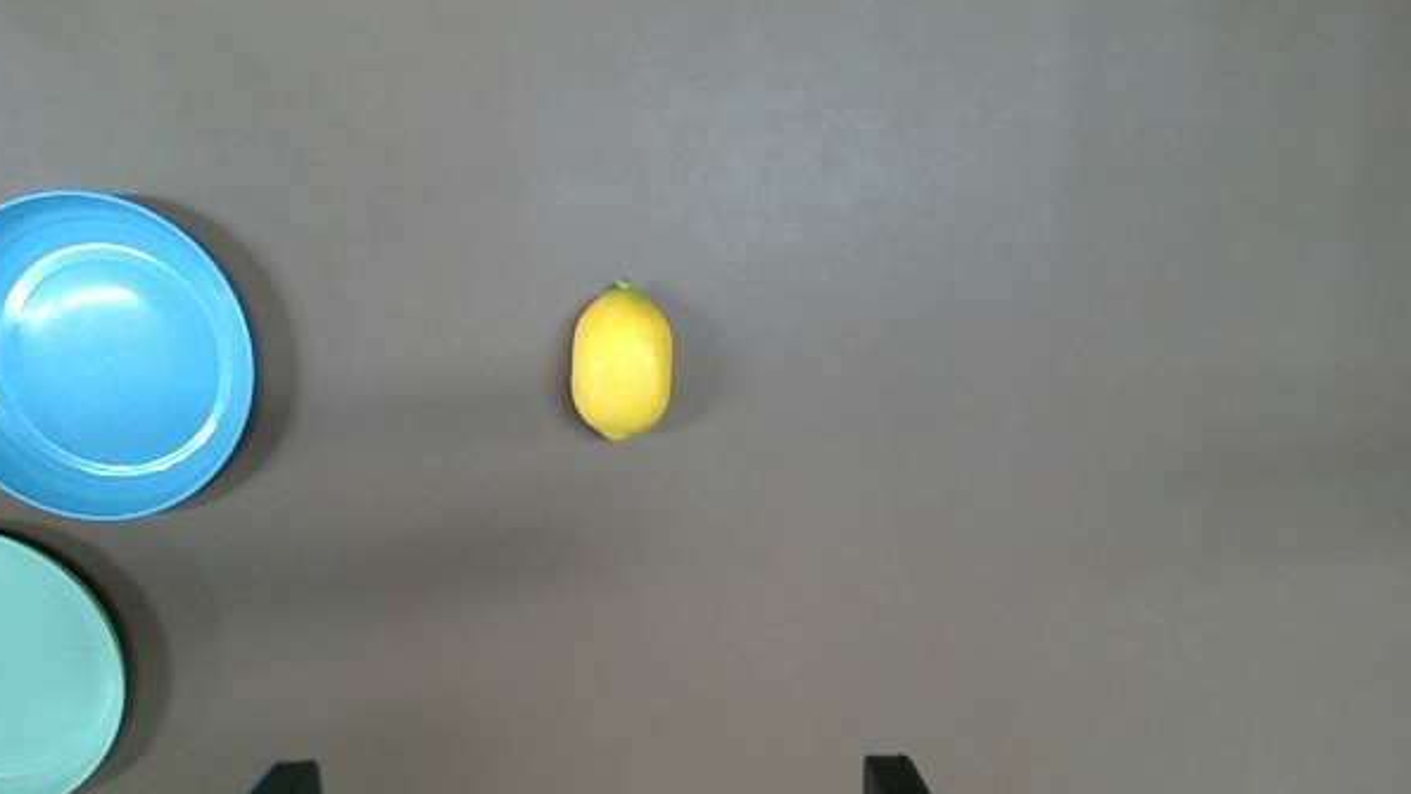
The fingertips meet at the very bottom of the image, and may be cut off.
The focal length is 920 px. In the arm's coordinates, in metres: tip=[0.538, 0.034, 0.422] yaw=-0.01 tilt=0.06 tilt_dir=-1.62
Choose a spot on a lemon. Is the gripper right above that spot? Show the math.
Lemon: at (621, 343)
Spot straight below the gripper: (633, 421)
Offset right in the image: about -0.005 m
Offset up in the image: about 0.047 m
Image right, in the arm's axes = (cos(yaw), sin(yaw)) = (cos(-0.01), sin(-0.01)) = (1.000, -0.010)
Image up, in the arm's axes = (-sin(yaw), cos(yaw)) = (0.010, 1.000)
Move = offset right * image right + offset up * image up = -0.005 * (1.000, -0.010) + 0.047 * (0.010, 1.000) = (-0.005, 0.047) m
New position = tip + move = (0.538, 0.034) + (-0.005, 0.047) = (0.533, 0.081) m
Distance to move = sqrt((-0.005)^2 + 0.047^2) = 0.047 m
Lined up (within 0.02 m)? 0.047 >= 0.02, so no
